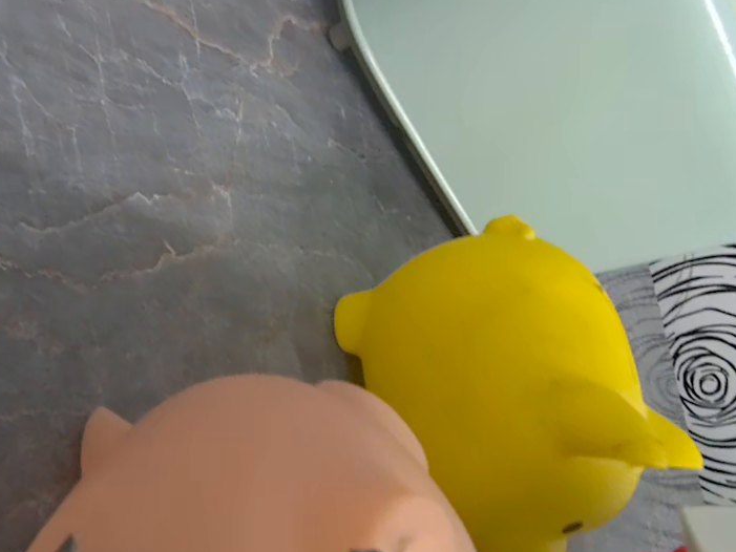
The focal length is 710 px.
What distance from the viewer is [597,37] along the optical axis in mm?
330

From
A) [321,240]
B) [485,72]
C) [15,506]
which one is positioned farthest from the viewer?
[485,72]

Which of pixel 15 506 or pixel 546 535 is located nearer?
pixel 15 506

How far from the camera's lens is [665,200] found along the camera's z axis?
0.385m

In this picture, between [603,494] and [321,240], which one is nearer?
[603,494]

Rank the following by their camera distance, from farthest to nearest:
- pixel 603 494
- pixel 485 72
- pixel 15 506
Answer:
pixel 485 72 → pixel 603 494 → pixel 15 506

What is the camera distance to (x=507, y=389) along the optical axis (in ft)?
0.889

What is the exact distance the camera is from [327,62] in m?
0.362

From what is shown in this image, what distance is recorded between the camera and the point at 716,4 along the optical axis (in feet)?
1.044

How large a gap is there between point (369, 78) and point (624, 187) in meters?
0.135

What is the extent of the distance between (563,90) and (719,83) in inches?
2.39

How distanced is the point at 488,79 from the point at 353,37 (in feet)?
0.222

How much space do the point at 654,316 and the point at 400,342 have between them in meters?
0.592

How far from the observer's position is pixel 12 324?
0.183 metres

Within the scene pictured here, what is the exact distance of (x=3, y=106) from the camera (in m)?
0.191

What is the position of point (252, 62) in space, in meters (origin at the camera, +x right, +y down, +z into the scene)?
(-0.052, -0.090, 0.305)

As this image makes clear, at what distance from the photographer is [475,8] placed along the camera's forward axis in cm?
33.0

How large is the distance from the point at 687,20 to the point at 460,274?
0.467ft

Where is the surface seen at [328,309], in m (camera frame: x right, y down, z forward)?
(-0.020, 0.012, 0.319)

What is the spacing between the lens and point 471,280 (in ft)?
0.947

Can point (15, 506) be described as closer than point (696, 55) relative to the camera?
Yes

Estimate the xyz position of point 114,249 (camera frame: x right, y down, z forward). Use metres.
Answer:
(-0.083, -0.008, 0.220)

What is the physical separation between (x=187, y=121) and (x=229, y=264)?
0.055 meters
